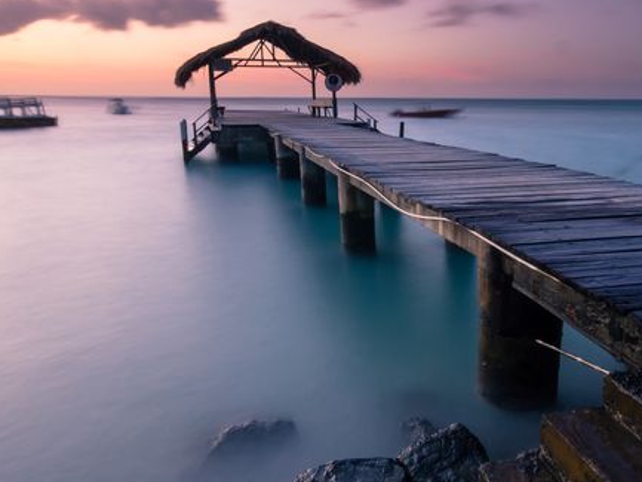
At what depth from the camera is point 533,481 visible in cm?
192

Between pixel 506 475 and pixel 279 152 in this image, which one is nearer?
pixel 506 475

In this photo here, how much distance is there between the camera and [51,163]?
2403 centimetres

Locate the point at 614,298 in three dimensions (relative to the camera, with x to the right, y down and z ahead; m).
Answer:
(1.19, 0.24, 2.10)

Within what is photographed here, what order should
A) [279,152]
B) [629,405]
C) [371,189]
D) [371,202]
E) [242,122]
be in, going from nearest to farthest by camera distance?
[629,405], [371,189], [371,202], [279,152], [242,122]

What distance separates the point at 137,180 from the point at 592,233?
18.0m

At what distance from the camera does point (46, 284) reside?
8677 mm

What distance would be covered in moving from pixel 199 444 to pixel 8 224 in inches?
418

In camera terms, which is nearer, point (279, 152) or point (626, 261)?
point (626, 261)

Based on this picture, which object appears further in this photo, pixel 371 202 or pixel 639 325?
pixel 371 202

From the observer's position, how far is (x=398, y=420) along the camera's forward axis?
453 centimetres

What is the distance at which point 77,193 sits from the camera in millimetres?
17168

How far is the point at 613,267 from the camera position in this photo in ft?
8.20

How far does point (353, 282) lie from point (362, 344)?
1.97 m

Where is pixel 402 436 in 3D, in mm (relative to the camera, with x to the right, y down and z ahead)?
(644, 1519, 4292)

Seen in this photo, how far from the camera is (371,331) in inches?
252

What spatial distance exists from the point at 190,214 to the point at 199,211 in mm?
297

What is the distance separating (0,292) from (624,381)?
28.0 ft

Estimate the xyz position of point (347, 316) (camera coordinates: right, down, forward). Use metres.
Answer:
(0.35, 0.93, 6.87)

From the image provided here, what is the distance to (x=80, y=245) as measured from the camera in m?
11.0

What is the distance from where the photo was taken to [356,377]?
5.34 m

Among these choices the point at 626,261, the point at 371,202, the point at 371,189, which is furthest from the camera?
the point at 371,202

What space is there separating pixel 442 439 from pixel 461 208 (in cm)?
164
